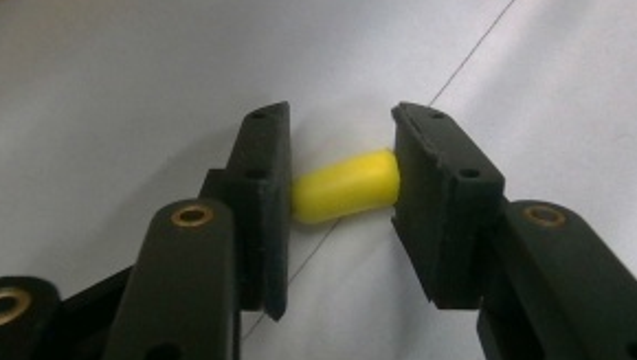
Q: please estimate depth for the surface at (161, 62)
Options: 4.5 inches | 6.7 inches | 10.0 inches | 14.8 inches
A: 4.5 inches
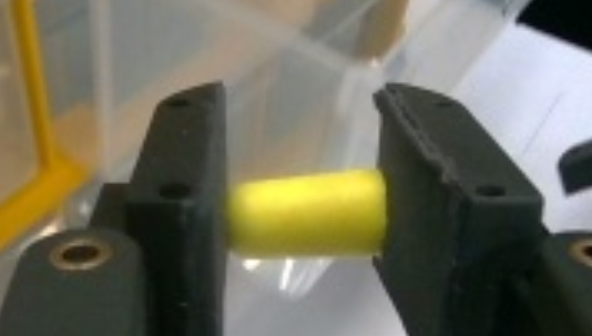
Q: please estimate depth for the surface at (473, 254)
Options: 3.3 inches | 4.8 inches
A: 3.3 inches
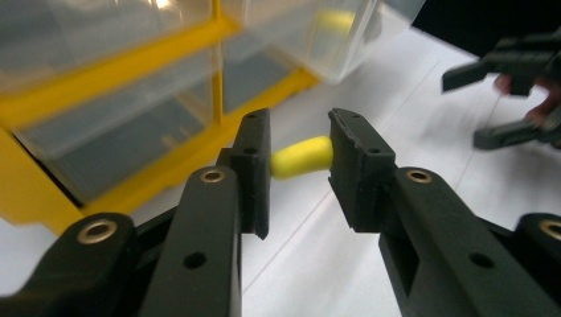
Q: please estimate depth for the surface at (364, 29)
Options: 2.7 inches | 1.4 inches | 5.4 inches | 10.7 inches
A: 5.4 inches
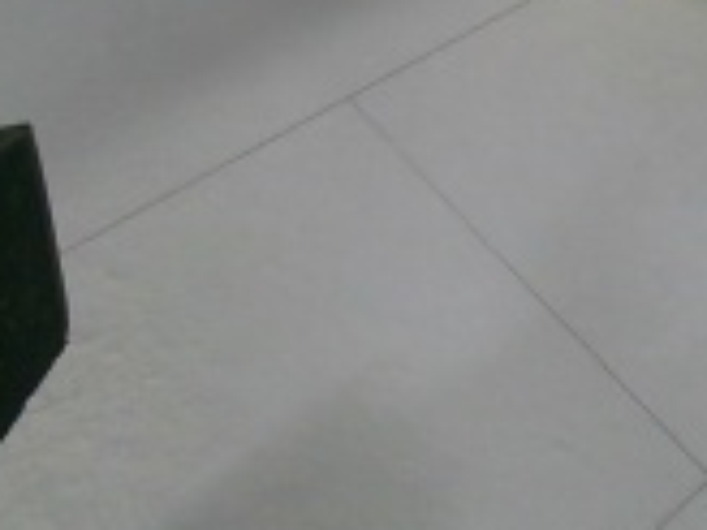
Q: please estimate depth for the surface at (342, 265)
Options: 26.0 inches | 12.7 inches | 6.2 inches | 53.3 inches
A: 6.2 inches
